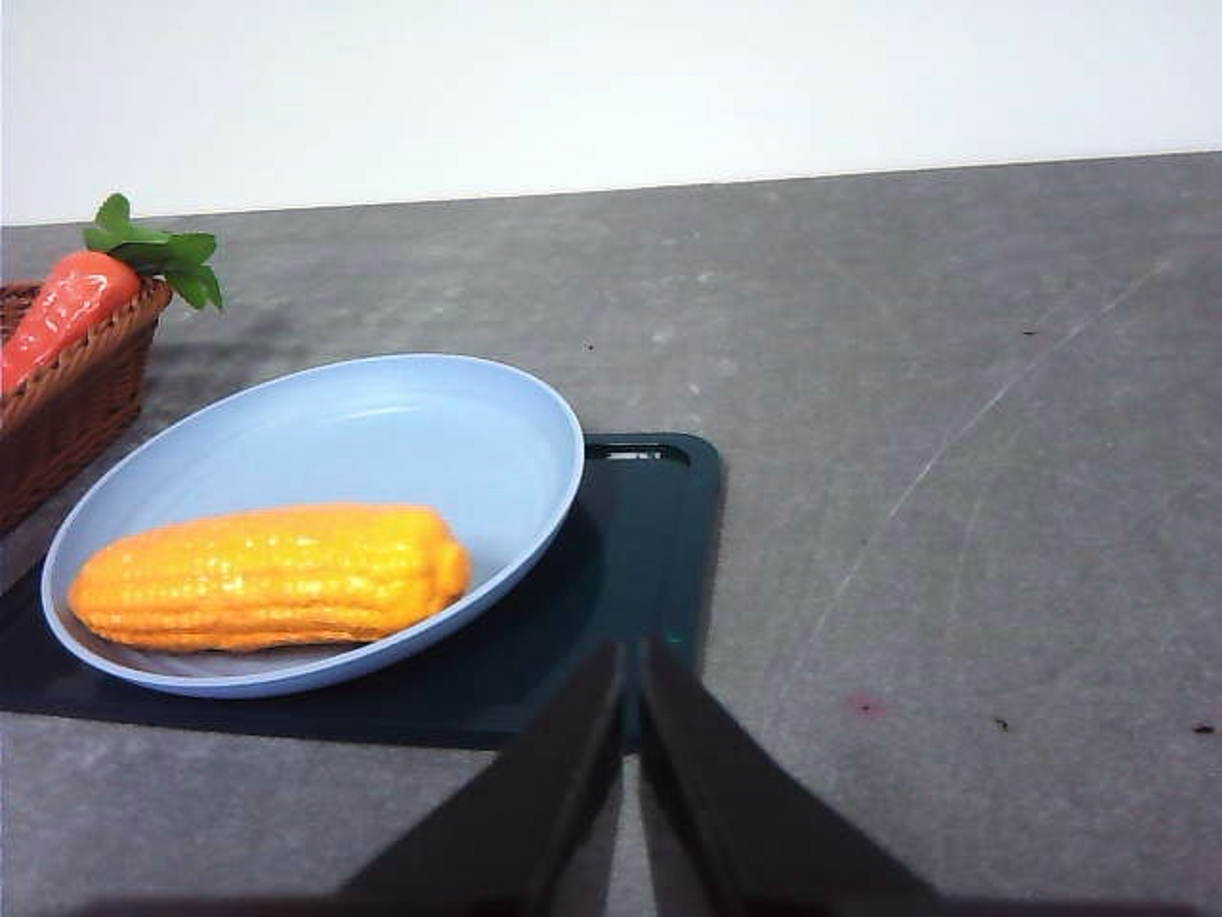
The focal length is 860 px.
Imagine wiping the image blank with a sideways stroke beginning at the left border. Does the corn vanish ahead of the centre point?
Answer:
yes
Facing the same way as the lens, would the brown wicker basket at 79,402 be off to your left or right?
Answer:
left
